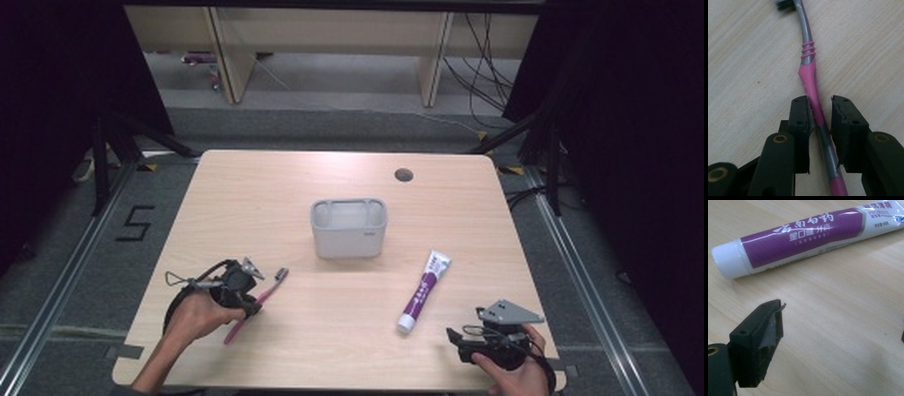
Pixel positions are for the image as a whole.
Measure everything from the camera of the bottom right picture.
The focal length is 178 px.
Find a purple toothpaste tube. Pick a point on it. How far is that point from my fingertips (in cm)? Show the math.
Where the fingertips would meet: at (840, 308), depth ≈ 11.2 cm
Purple toothpaste tube: at (813, 234), depth ≈ 15.0 cm
Ahead = object depth − fingertip depth = 15.0 − 11.2 = 3.8 cm
Right of the fingertips ≈ -2.0 cm
Down from the fingertips ≈ -6.0 cm
Straight-line distance = √(ahead² + right² + down²) = √(3.8² + (-2.0)² + (-6.0)²) = 7.4 cm
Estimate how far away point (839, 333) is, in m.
0.137
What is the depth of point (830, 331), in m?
0.137
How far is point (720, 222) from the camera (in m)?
0.198
